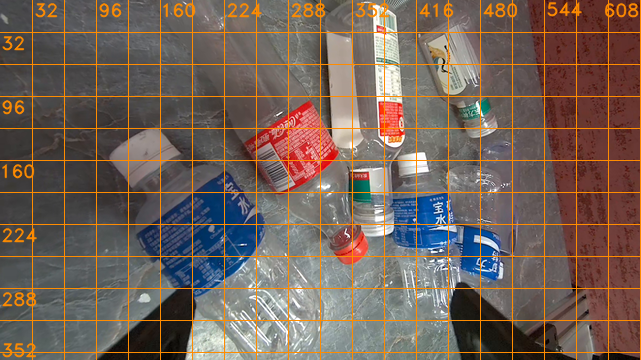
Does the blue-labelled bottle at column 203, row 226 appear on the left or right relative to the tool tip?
left
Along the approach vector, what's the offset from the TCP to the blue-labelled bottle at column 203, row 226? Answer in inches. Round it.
2
